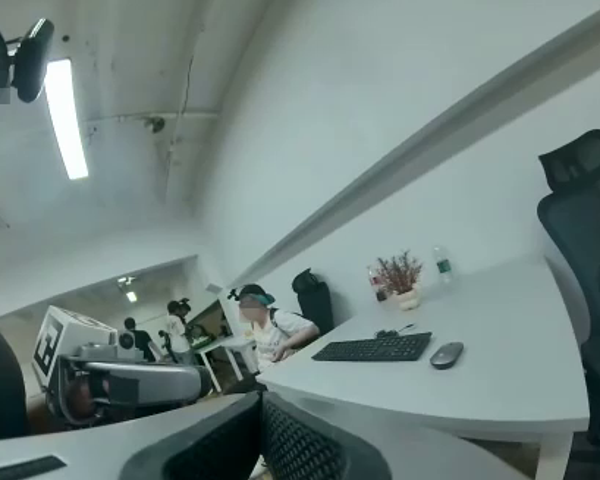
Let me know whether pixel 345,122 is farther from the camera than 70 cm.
Yes.
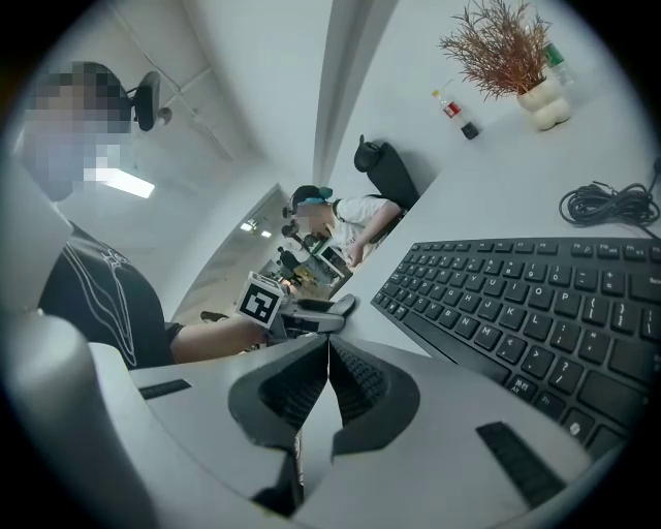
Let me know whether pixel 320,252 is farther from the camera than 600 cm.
No.
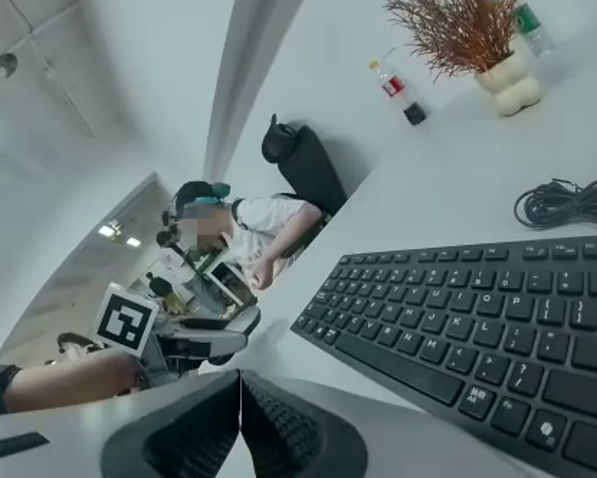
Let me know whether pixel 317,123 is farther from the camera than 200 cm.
No.
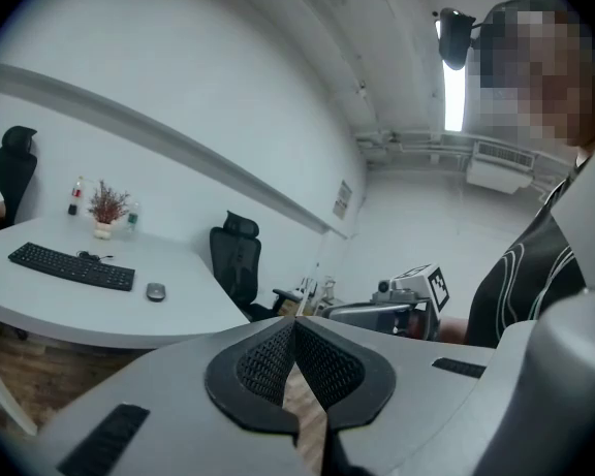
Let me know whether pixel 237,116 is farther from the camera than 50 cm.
Yes.
